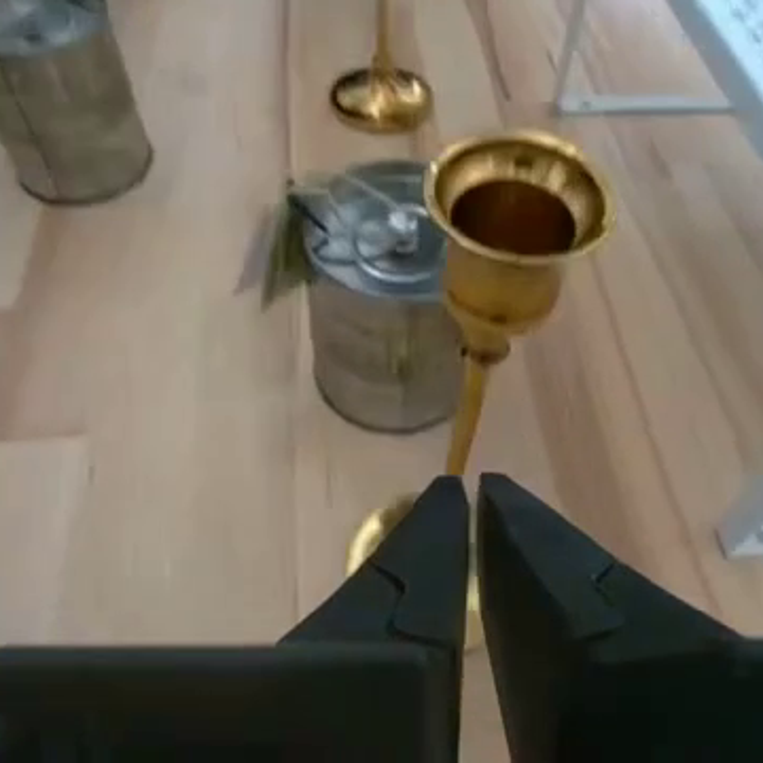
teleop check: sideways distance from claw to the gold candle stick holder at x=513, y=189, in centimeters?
right by 0.9 cm
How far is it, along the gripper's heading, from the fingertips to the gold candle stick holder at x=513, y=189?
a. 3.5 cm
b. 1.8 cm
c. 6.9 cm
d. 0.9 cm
a
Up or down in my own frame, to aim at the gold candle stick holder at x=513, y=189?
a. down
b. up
b
